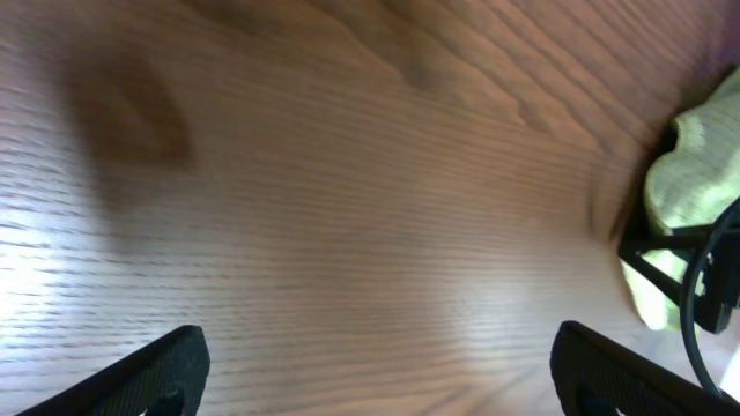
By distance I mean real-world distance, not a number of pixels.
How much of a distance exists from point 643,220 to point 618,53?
0.167 meters

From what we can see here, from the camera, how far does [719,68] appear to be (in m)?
0.321

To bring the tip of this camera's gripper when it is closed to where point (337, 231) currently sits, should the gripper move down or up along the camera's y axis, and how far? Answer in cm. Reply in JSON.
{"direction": "up", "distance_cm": 2.3}

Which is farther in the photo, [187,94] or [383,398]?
[383,398]

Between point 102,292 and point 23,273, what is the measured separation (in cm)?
2.2

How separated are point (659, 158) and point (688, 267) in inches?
4.16

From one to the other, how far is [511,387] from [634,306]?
183mm

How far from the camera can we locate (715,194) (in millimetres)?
297

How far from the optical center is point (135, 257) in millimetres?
131

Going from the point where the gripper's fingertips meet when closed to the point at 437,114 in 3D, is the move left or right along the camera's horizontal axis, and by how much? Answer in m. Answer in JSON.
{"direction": "right", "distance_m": 0.032}

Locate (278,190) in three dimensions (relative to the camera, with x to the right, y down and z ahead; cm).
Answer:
(-3.8, -0.7, 15.1)

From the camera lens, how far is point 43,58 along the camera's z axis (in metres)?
0.104

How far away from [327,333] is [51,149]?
5.21 inches

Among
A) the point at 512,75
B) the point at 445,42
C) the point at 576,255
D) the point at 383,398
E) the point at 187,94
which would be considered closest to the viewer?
the point at 187,94

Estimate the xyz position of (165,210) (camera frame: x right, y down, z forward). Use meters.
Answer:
(-0.073, 0.001, 0.132)

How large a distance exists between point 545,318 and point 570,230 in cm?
7.4

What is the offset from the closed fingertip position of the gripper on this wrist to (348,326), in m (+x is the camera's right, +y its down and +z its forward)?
(-0.011, 0.026, 0.096)

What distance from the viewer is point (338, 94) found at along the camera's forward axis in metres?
0.151

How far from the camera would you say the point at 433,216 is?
0.198 m

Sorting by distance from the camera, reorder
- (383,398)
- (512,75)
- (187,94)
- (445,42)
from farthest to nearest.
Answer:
(383,398) → (512,75) → (445,42) → (187,94)

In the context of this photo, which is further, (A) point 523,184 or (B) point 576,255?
(B) point 576,255

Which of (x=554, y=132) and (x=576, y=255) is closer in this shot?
(x=554, y=132)

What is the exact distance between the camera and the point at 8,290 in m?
0.115

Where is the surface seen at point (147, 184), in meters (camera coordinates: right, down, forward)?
(-0.076, -0.008, 0.126)

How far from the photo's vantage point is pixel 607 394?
0.242ft

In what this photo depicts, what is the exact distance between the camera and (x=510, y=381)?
297 millimetres

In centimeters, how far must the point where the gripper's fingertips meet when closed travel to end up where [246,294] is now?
8.1
